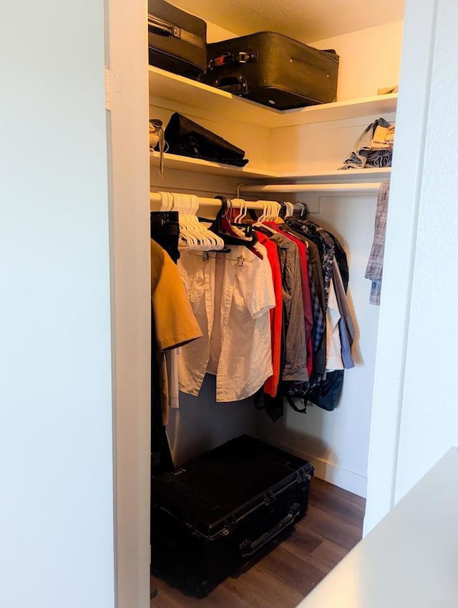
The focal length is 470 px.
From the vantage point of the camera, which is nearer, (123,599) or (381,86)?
(123,599)

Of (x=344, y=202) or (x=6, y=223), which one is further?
(x=344, y=202)

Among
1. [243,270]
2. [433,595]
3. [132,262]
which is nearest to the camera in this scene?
[433,595]

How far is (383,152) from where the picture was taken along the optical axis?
214 cm

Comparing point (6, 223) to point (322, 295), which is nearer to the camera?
point (6, 223)

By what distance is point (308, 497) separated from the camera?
2338 millimetres

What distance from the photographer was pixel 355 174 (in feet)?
7.26

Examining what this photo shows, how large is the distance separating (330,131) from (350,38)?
1.41 ft

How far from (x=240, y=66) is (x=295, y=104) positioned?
35 centimetres

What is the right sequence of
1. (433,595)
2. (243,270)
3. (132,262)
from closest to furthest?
(433,595), (132,262), (243,270)

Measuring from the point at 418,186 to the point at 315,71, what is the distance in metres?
1.63

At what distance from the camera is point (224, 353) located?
2205mm

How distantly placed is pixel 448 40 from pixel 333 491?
2.40 m

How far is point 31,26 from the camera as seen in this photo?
47.7 inches

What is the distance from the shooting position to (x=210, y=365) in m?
2.29

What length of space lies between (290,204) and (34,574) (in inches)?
77.2

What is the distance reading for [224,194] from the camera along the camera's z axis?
98.4 inches

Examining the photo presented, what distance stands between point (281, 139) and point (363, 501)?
2.04m

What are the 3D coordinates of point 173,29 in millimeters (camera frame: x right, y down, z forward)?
(-200, -992, 1690)

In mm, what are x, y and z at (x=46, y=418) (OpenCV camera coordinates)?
(-533, 334, 1369)

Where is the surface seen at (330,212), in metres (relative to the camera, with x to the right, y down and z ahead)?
(0.55, -0.49, 2.50)

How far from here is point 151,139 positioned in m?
1.74

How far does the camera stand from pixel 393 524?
1.84 ft
